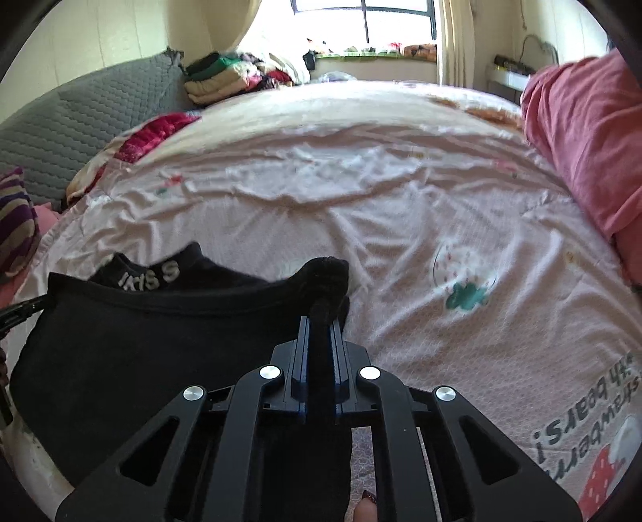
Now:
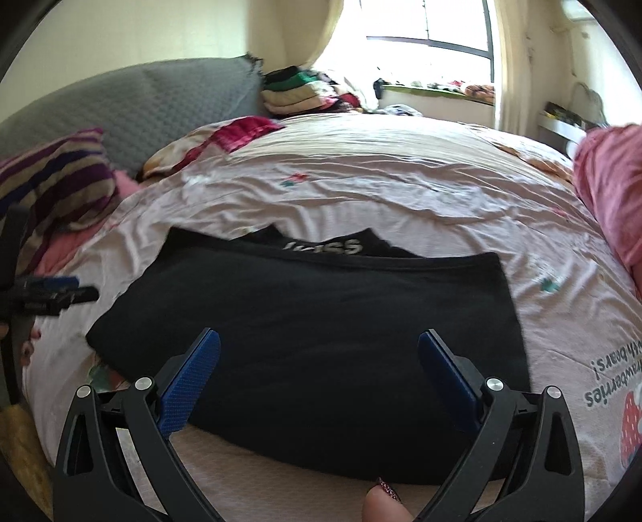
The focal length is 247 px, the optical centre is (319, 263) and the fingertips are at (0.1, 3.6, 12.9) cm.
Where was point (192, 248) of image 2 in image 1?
[60, 293]
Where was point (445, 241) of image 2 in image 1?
[298, 238]
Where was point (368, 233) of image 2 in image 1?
[192, 249]
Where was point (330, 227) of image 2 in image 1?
[172, 242]
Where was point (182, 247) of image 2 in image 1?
[55, 293]
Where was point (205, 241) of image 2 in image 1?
[67, 284]
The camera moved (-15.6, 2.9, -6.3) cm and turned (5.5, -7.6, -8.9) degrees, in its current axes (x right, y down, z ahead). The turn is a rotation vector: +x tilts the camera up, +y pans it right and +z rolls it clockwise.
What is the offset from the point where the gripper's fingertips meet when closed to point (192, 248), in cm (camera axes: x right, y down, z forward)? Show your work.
Match in image 1: (60, 293)
Lens distortion: too large to triangulate
Depth by eye ≈ 29.1 cm
Right of the camera ≈ -16.5 cm
Down from the camera ≈ -2.0 cm
From the fingertips = (right, down, depth) - fingertips = (-16.5, -2.0, 29.1) - (0.1, 3.6, 12.9) = (-16.6, -5.6, 16.2) cm
Would the fingertips close on that exact spot? no
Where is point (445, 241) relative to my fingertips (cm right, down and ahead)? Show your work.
Match in image 1: (298, 238)
Lens distortion: too large to triangulate
Depth by eye ≈ 29.8 cm
Right of the camera ≈ 16.9 cm
Down from the camera ≈ -3.0 cm
From the fingertips = (right, down, depth) - fingertips = (16.9, -3.0, 29.8) - (0.1, 3.6, 12.9) = (16.8, -6.6, 16.9) cm
Would the fingertips close on that exact spot? no
